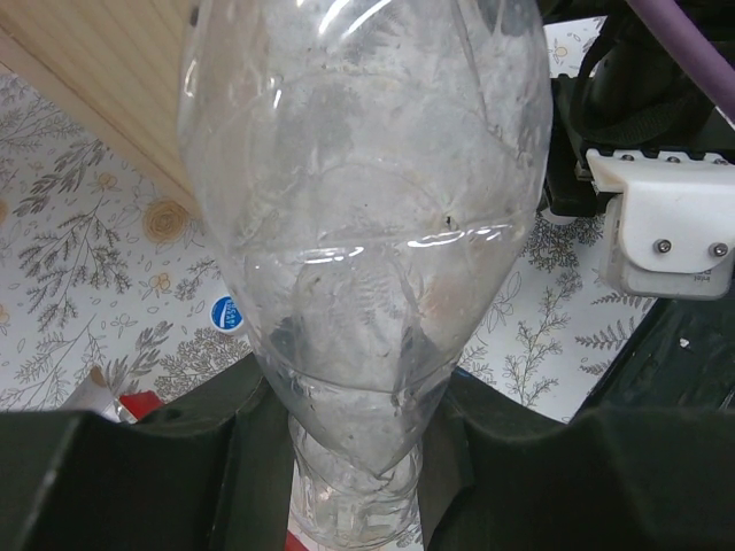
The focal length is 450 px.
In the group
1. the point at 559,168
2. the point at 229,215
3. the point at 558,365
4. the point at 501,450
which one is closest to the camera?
the point at 501,450

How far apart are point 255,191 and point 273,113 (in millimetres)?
11

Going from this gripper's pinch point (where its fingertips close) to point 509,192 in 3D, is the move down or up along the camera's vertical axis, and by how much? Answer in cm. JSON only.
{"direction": "up", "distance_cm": 3.2}

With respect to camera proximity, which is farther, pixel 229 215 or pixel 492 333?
pixel 492 333

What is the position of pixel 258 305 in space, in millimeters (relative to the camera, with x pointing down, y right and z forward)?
(4, -16, 73)

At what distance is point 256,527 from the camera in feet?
0.279

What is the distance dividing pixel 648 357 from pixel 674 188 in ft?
0.630

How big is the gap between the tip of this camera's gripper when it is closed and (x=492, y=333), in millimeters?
200

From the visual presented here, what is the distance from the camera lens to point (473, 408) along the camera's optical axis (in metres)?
0.080

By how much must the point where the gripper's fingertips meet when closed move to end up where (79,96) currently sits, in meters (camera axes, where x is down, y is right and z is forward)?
(-0.091, -0.110, 0.028)

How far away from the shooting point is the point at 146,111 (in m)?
0.222

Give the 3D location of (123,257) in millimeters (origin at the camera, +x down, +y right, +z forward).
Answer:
(-18, -191, 365)

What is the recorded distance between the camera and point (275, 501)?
0.102m

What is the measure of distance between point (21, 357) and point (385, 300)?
1.312 feet

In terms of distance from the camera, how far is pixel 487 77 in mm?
64

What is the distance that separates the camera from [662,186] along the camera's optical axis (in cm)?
16.8

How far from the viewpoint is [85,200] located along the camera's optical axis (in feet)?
1.247

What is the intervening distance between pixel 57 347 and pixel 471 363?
320 mm

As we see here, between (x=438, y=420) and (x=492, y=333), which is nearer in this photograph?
(x=438, y=420)

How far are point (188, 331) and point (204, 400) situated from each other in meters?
0.280

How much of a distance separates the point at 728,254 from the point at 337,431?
16.7 cm

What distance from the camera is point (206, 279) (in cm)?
35.4

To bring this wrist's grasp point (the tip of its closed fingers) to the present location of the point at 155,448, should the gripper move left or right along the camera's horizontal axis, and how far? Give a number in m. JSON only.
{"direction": "left", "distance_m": 0.019}

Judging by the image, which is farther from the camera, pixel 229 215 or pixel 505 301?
pixel 505 301

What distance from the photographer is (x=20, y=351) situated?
35.5cm

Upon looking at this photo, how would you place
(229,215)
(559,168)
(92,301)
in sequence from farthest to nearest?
(92,301) → (559,168) → (229,215)

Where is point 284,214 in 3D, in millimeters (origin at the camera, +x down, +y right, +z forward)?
(-10, -11, 66)
